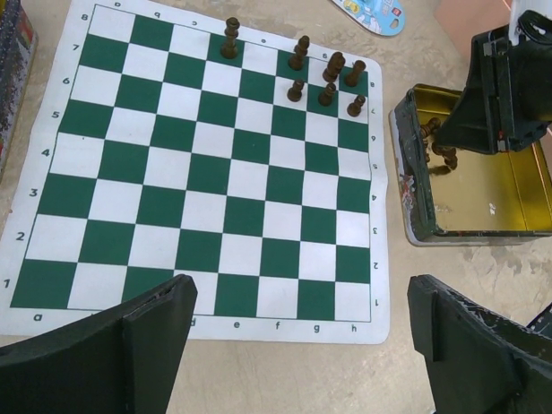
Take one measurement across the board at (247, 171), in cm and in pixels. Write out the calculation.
Real span ≈ 33.6 cm
Opposite edges: (24, 166), (385, 175)
Span in pixels = √((385 − 24)² + (175 − 166)²) = 361 px
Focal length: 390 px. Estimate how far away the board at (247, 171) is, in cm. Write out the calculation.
Depth = focal length × real span ÷ span in pixels = 390 × 33.6 ÷ 361 = 36.3 cm
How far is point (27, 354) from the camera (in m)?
0.071
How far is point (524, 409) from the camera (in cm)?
6.9
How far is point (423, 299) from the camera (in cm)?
13.7
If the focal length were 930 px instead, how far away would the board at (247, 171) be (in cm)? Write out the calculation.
Depth = focal length × real span ÷ span in pixels = 930 × 33.6 ÷ 361 = 86.6 cm
